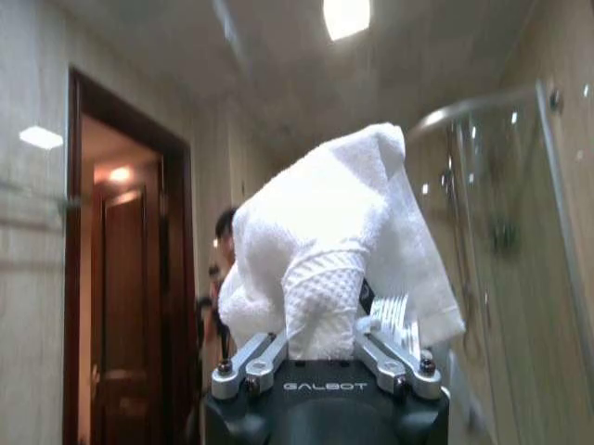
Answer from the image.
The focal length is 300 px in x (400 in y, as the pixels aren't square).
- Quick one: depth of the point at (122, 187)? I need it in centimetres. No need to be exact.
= 214
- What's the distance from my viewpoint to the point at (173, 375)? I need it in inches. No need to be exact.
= 74
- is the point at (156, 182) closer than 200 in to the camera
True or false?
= True.
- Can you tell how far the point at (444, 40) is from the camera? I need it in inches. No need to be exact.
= 75
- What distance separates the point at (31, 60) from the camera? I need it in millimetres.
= 1229
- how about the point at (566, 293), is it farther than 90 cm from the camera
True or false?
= True.
